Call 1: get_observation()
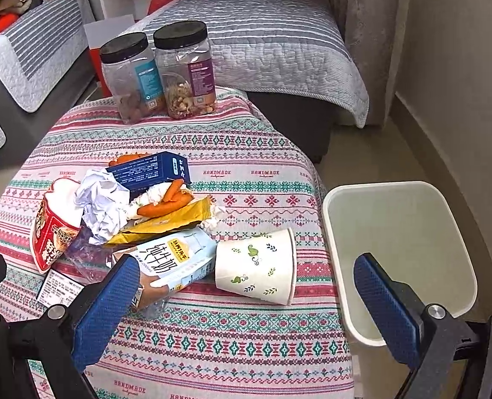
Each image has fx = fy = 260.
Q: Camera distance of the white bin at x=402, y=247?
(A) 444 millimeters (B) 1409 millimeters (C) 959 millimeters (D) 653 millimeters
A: (A)
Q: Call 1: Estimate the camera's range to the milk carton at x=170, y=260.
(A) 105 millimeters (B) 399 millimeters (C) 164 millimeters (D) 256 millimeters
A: (D)
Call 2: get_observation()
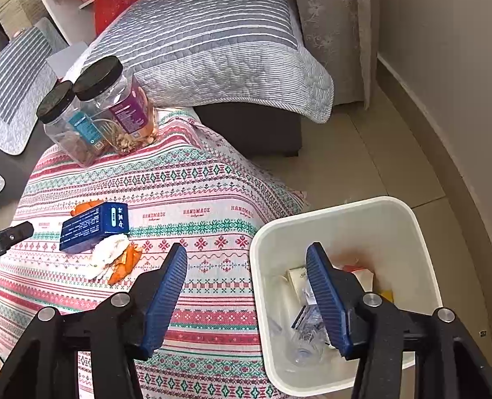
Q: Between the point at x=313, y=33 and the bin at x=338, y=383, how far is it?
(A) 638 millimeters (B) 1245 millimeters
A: (A)
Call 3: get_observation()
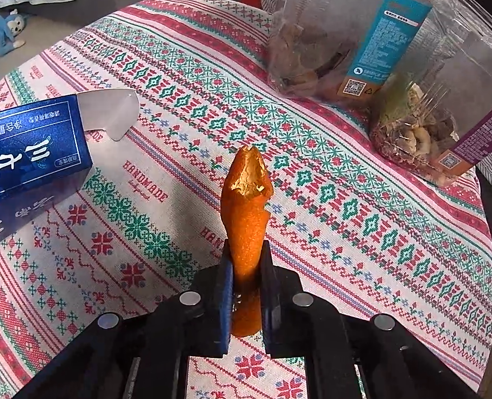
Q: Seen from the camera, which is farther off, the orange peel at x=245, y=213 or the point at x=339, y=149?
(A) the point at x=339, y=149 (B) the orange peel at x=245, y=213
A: (A)
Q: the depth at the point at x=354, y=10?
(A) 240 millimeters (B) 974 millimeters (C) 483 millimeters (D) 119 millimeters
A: (D)
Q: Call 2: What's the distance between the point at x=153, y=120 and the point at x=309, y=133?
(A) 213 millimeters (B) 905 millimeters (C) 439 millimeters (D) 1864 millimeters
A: (C)
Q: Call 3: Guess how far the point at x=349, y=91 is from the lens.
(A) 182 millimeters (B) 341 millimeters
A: (A)
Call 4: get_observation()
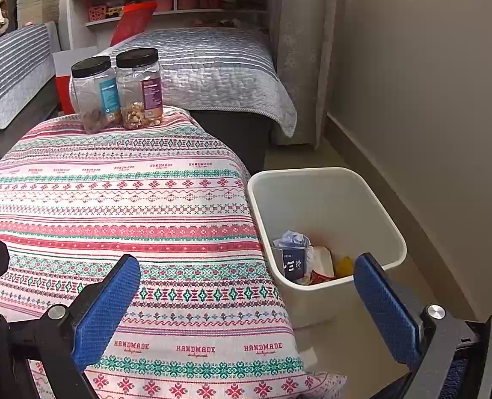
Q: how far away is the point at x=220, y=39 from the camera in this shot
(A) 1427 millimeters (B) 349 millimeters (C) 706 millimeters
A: (C)
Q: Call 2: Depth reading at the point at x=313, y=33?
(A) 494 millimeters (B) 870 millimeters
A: (A)
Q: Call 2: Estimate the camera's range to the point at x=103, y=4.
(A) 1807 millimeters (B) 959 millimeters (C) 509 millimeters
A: (C)
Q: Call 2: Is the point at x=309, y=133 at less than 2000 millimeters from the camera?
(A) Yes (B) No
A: (A)
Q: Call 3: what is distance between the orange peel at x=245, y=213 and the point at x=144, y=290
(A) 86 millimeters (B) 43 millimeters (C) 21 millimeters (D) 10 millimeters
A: (A)
